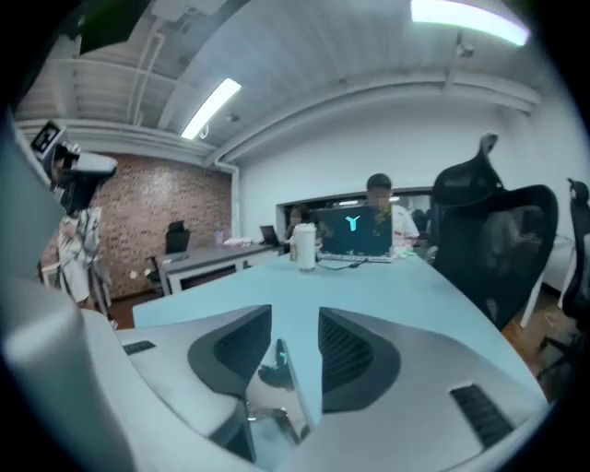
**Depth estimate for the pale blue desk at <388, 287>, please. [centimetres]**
35.3

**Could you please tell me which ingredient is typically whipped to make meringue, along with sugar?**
Egg whites.

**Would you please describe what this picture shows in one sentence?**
A fisheye view past a gripper's two jaws shows an office with a pale blue table, a person sitting behind a laptop, black mesh chairs and a brick wall.

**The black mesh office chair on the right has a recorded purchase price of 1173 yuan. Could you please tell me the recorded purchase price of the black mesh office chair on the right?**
The recorded purchase price of the chair is 1173 yuan.

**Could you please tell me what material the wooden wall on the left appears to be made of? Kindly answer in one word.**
Brick.

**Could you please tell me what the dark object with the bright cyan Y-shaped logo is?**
It is an open laptop seen from behind.

